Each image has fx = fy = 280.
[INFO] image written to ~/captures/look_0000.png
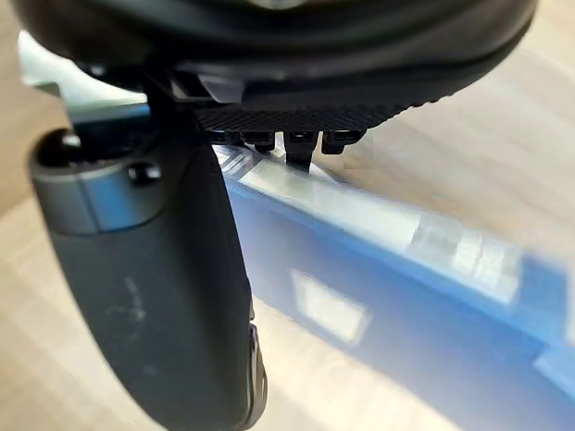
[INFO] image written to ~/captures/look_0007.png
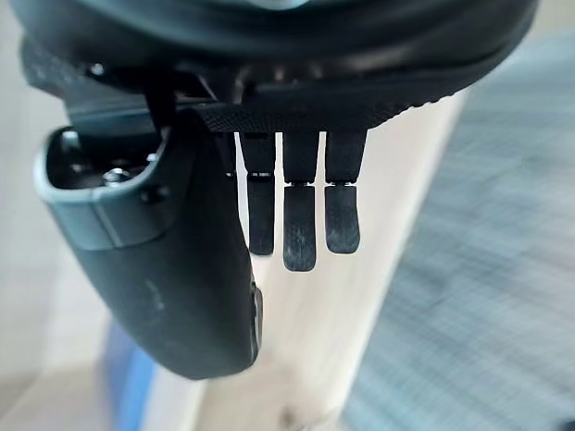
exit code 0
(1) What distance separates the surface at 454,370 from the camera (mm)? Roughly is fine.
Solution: roughly 546 mm
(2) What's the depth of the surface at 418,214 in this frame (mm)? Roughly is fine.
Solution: roughly 625 mm
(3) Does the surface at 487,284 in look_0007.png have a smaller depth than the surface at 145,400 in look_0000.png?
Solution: no
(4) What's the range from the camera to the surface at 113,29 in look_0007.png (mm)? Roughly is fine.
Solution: roughly 41 mm
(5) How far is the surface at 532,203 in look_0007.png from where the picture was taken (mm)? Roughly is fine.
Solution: roughly 484 mm
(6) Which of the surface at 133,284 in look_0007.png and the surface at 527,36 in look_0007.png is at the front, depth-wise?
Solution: the surface at 133,284 in look_0007.png
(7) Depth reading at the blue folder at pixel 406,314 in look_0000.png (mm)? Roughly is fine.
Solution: roughly 124 mm
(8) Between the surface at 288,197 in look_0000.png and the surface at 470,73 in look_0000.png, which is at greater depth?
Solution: the surface at 288,197 in look_0000.png
